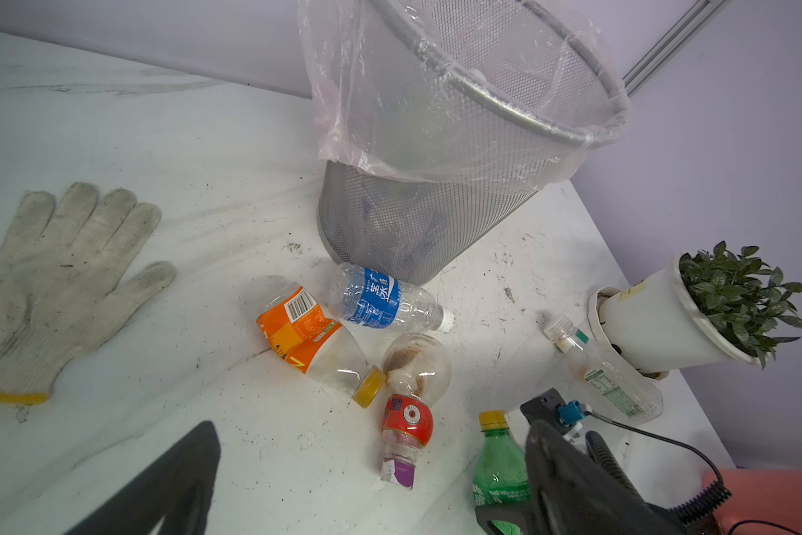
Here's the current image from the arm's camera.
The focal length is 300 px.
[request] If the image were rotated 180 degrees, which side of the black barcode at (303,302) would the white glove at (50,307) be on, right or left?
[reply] right
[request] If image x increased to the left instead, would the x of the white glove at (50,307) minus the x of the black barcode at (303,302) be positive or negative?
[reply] positive
